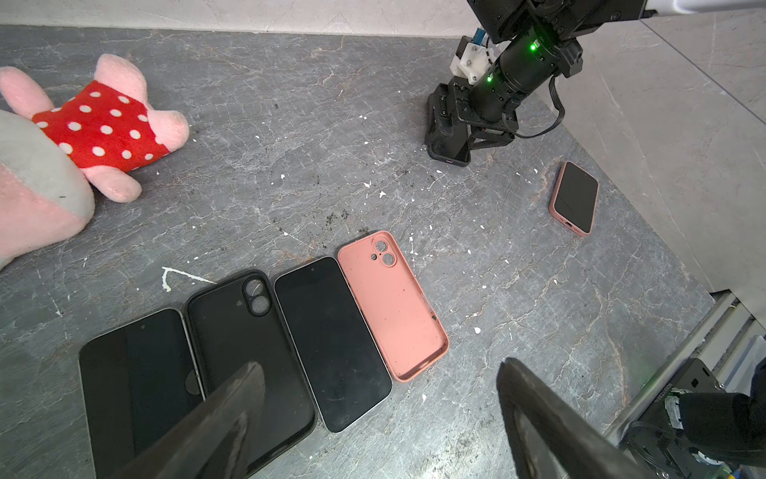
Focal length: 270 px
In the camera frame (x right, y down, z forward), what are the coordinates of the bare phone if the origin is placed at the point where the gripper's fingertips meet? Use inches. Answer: (-7.9, 2.6, 4.8)
